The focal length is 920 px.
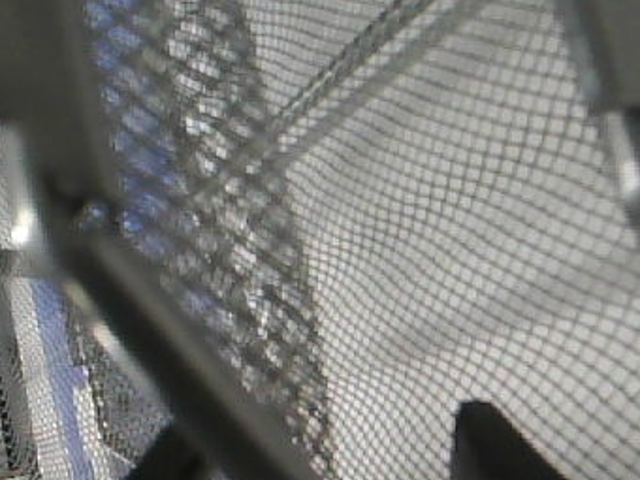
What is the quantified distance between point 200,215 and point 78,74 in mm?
107

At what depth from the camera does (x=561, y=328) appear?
214mm

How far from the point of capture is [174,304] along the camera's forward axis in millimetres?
70

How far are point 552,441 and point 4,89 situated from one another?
0.611ft

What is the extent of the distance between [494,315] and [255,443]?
0.165 m

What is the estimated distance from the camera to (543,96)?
0.666ft

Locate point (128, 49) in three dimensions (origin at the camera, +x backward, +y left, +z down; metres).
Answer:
(-0.160, 0.033, -0.033)

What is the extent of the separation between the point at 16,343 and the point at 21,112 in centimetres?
25.2

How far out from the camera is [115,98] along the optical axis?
0.494 ft

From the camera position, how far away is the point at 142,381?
0.070 meters

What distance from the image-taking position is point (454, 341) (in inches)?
9.82

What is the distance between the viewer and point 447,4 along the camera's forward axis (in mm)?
229

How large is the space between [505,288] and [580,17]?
5.39 inches

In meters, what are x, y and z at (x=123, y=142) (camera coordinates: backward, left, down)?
(-0.149, 0.032, -0.016)

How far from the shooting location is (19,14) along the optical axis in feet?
0.226

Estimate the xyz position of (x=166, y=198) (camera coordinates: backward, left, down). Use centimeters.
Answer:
(-17.5, 2.9, -0.8)

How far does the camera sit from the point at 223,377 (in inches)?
2.81

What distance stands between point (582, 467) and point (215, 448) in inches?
6.50
